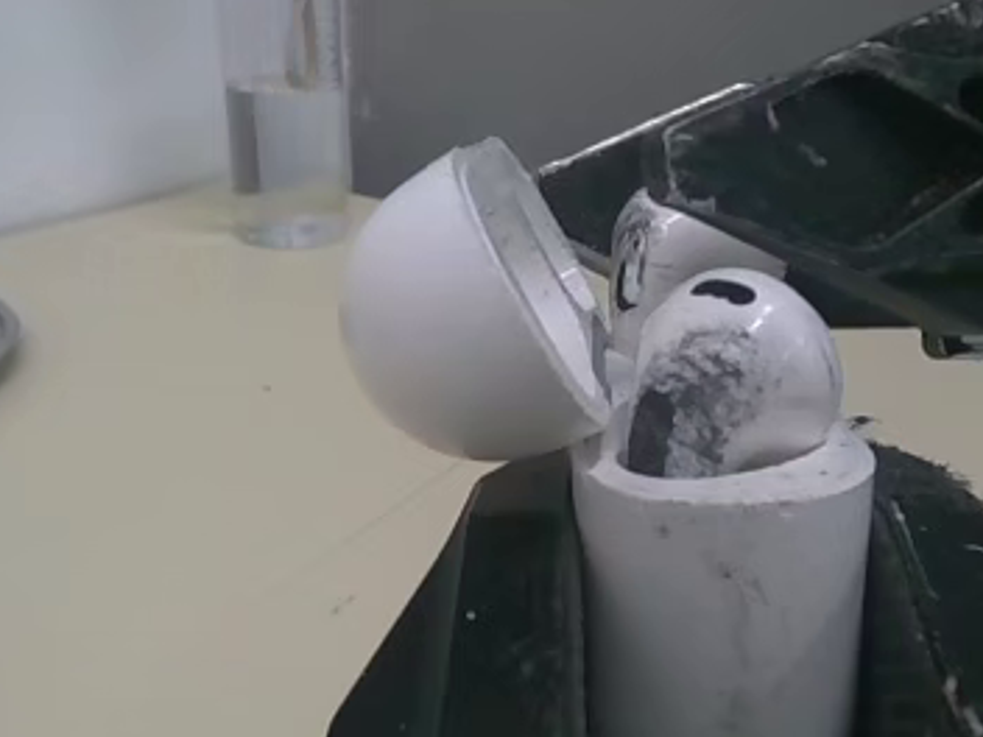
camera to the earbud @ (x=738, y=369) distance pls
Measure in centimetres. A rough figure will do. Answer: About 7 centimetres.
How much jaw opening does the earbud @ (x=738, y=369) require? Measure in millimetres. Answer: About 14 millimetres.
